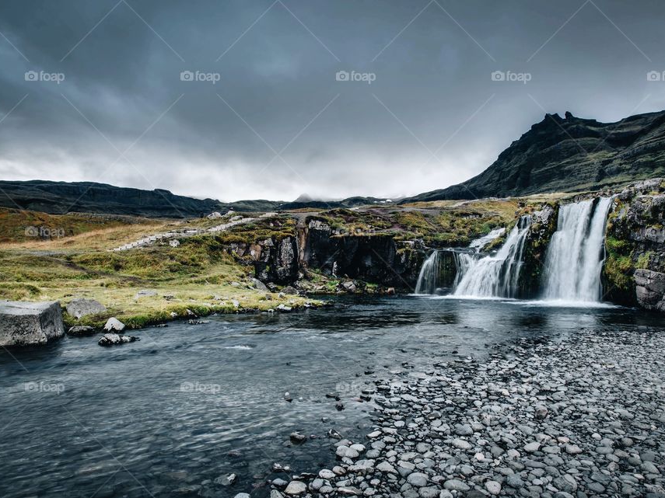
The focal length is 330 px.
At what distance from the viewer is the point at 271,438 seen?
8490mm

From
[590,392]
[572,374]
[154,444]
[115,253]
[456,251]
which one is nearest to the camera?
[154,444]

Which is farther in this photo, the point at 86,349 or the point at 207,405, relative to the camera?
the point at 86,349

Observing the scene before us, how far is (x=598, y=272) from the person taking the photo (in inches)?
1543

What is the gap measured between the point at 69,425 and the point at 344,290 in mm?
51152

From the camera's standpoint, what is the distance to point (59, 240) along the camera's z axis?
72704 mm

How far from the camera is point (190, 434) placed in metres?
8.83

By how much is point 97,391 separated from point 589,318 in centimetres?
3436

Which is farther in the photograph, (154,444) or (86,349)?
(86,349)

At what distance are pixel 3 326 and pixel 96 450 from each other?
14.8 metres

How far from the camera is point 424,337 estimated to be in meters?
21.3

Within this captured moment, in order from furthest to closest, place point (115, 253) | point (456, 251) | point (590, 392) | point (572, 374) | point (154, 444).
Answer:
point (456, 251) > point (115, 253) > point (572, 374) > point (590, 392) > point (154, 444)

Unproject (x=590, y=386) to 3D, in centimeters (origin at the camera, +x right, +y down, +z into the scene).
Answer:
(882, 471, 1109)

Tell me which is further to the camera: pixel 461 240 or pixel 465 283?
pixel 461 240

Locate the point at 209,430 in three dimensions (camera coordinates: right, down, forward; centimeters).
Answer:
(-332, 493, 907)

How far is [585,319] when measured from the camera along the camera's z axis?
27151 mm

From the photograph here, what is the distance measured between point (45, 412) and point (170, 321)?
1596cm

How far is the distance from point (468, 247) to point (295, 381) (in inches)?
2760

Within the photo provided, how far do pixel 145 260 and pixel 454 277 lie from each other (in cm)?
5025

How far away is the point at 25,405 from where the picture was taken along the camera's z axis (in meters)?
11.0

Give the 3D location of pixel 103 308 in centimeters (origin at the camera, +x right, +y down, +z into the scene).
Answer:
(-1685, 439, 2490)

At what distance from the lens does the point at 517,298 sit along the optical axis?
47262 millimetres

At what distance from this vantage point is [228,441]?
27.7ft
